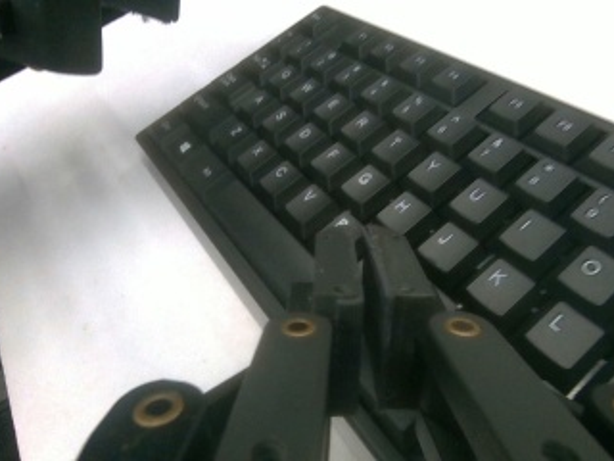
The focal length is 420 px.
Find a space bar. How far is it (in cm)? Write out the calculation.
Location: (277, 254)
Opposite edges: (241, 252), (277, 221)
Apparent size = √((277 − 241)² + (252 − 221)²) = 48 px
Physical size ≈ 1.7 cm
Distance from the camera = focal length × physical size ÷ apparent size = 420 × 1.7 ÷ 48 = 14.9 cm
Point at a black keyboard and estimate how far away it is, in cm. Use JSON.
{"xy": [559, 216], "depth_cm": 12.5}
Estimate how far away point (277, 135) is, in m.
0.177
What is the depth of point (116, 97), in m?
0.268
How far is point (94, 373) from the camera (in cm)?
15.5
